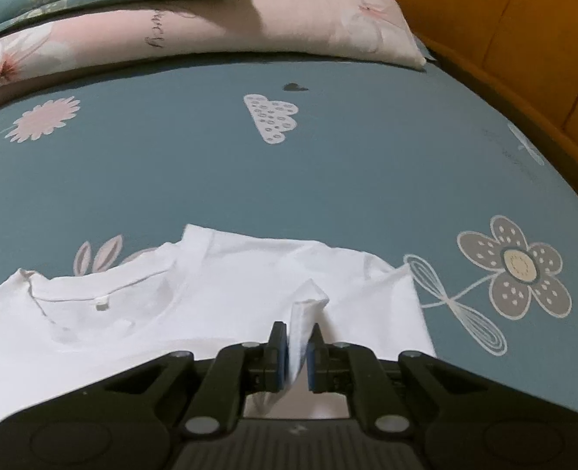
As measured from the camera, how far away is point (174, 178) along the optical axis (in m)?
0.318

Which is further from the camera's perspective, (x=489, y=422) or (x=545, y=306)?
(x=545, y=306)

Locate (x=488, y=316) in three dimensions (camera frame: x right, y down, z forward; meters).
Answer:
(0.181, 0.071, 0.247)

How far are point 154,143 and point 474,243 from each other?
384 mm

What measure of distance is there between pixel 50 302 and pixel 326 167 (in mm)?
305

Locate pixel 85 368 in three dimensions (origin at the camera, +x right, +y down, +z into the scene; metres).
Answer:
(-0.144, 0.091, 0.181)

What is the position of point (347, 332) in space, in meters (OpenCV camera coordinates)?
(0.041, 0.068, 0.219)

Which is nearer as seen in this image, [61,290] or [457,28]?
[61,290]

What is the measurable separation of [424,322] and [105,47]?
0.627 m

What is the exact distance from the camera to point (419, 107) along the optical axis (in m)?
0.501

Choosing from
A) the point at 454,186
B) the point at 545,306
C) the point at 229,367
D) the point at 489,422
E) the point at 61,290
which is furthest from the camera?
the point at 454,186

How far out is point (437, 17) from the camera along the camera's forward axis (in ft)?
2.195

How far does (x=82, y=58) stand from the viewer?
438 millimetres

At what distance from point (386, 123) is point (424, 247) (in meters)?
0.230

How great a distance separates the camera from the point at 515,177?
40.2 centimetres

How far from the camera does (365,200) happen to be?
326mm

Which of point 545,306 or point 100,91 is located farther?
point 100,91

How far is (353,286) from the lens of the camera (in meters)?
0.246

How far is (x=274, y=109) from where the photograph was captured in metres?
0.424

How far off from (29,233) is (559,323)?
0.562m

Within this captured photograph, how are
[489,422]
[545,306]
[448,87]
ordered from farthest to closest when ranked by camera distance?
[448,87], [545,306], [489,422]

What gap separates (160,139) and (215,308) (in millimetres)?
243

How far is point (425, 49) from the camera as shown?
72.0 cm
